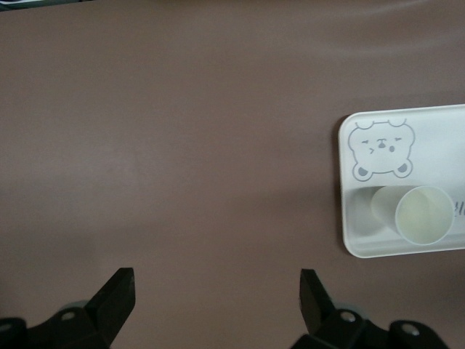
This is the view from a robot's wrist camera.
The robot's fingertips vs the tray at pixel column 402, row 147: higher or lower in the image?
lower
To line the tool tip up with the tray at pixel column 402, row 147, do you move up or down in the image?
up
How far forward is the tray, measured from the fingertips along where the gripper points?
approx. 27.2 centimeters
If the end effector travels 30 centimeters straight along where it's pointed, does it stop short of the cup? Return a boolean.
false
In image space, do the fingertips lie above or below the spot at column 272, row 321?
above
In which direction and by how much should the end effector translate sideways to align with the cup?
22.8 centimeters right
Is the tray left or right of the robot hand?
right
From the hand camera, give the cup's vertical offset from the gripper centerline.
0.2 centimeters up
